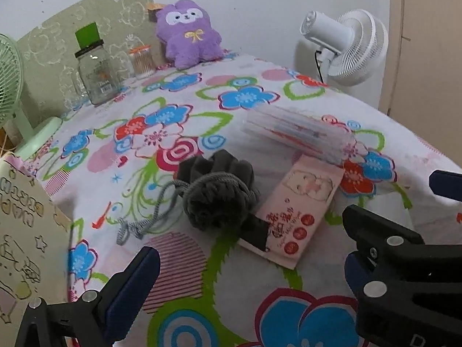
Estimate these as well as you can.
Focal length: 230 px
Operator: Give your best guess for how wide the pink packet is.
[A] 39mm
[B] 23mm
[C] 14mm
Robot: A
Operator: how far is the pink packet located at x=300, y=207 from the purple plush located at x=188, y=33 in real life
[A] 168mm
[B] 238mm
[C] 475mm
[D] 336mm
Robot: C
